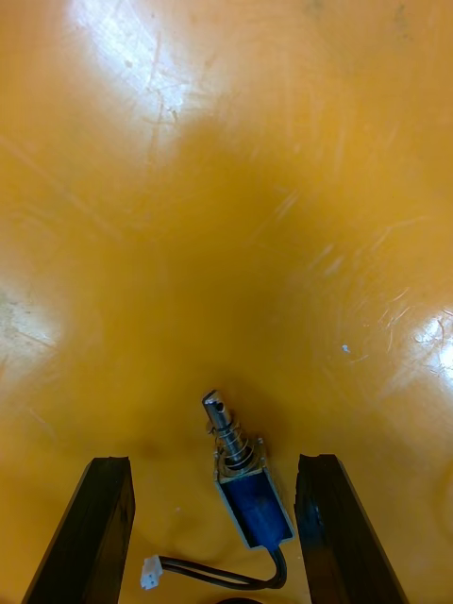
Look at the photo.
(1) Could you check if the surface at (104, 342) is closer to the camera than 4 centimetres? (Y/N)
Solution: N
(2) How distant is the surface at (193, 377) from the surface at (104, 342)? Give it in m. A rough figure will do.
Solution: about 0.03 metres
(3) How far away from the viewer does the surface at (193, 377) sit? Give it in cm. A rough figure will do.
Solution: about 10 centimetres
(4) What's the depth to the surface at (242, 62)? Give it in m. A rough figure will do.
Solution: about 0.08 metres
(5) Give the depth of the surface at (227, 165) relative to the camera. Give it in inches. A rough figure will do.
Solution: about 3 inches
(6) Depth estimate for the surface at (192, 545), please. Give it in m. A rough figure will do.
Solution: about 0.12 metres
